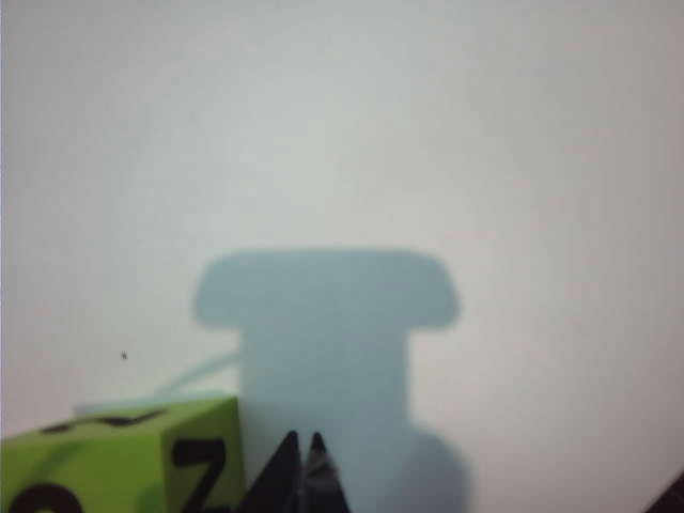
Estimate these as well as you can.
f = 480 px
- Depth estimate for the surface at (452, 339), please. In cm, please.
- 15.0 centimetres, roughly.
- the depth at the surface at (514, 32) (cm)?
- The depth is 16.3 centimetres.
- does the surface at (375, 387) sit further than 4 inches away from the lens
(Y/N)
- Y
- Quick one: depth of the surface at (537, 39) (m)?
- It's about 0.161 metres away.
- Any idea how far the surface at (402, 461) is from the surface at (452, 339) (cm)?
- Straight line: 4.0 centimetres.
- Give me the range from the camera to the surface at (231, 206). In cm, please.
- Close to 16.4 centimetres.
